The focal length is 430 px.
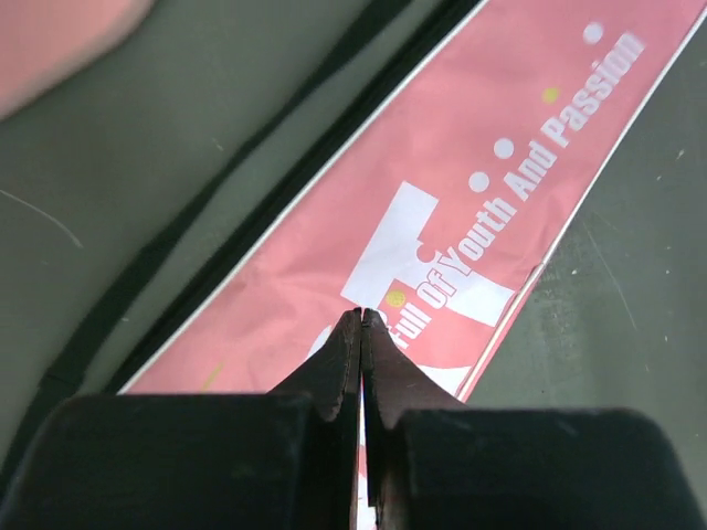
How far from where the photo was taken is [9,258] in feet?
0.930

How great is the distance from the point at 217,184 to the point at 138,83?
76 millimetres

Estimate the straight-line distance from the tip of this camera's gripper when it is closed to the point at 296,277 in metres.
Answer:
0.126

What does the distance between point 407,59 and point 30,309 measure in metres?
0.299

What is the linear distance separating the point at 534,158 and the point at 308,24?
0.156 metres

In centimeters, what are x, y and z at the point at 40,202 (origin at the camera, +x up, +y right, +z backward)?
(4.1, -20.7, -27.6)

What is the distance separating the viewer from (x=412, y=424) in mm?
34

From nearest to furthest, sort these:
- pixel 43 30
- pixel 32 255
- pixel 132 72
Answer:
pixel 43 30 → pixel 132 72 → pixel 32 255

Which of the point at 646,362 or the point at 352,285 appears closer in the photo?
the point at 352,285

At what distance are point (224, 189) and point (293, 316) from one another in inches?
3.63

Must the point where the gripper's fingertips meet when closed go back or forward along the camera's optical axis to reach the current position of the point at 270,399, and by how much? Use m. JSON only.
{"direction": "back", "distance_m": 0.115}

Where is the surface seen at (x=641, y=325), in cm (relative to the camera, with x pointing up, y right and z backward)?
(-4.1, 19.5, -29.5)

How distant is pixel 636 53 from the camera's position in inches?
9.70

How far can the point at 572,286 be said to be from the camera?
290 mm

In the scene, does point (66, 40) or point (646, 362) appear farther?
point (646, 362)

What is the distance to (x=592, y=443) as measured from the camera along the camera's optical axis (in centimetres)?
3.1

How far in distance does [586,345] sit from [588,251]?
0.218 ft

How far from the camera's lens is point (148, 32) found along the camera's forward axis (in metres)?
0.256

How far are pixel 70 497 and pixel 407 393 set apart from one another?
0.059 metres

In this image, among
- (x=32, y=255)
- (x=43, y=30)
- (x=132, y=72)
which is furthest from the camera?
(x=32, y=255)

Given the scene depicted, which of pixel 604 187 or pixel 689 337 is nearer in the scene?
pixel 604 187

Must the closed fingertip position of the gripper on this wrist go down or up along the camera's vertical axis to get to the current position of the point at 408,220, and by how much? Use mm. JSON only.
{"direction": "up", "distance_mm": 47}

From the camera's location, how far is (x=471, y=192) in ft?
0.846

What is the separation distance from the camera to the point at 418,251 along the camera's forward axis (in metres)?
0.266

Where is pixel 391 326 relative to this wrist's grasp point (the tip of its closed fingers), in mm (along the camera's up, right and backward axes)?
(-19, 20, -126)

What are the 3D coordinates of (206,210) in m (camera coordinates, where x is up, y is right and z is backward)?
(0.036, -0.099, -0.278)

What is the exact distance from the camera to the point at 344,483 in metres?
0.064
